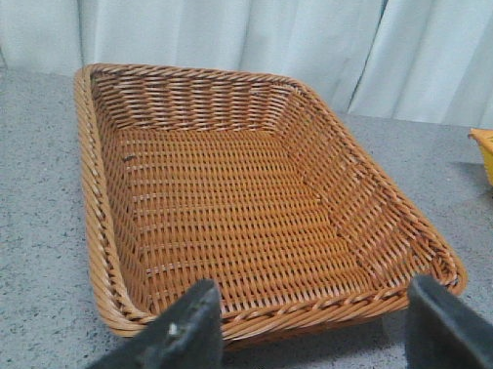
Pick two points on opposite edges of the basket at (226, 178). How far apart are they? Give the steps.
Actual span ≈ 24.0 cm
Edges: (85, 212), (396, 187)
Apparent span = √((396 − 85)² + (212 − 187)²) = 312 px
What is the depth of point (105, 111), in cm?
44.9
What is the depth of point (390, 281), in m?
0.375
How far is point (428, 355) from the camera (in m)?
0.098
